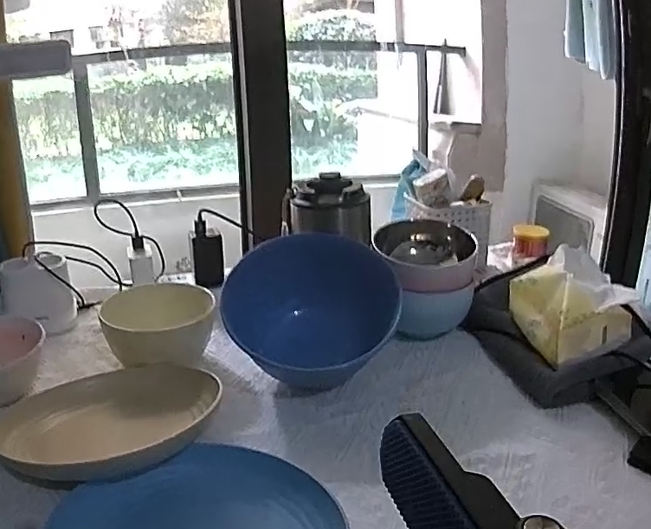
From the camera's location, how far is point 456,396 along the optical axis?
480mm

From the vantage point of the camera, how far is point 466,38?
7.504 ft

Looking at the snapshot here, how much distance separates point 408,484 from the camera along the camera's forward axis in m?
0.106

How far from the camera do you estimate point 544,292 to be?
20.53 inches

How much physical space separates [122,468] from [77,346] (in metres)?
0.275

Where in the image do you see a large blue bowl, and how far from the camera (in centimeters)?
[307,307], 54.1 centimeters

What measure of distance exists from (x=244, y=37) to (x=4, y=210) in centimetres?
41.8

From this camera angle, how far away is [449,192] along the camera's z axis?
0.679 m

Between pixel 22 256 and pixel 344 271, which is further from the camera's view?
pixel 22 256

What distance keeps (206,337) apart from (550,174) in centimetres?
245.6

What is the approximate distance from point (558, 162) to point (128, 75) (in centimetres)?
208.3

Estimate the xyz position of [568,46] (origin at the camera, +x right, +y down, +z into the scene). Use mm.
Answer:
(992, -812, 1801)

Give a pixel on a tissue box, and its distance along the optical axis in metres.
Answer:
(567, 312), 0.474 metres

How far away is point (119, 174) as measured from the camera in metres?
2.078

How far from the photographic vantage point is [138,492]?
0.330 m

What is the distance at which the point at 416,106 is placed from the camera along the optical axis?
241.3 cm

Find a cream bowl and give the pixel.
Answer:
(157,324)

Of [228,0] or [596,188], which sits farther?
[596,188]

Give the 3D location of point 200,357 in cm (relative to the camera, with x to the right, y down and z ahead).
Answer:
(-12.3, 9.3, 51.4)

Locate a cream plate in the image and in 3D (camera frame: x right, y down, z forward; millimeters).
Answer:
[108, 424], at (-180, 139, 413)

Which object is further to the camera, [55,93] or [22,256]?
[55,93]
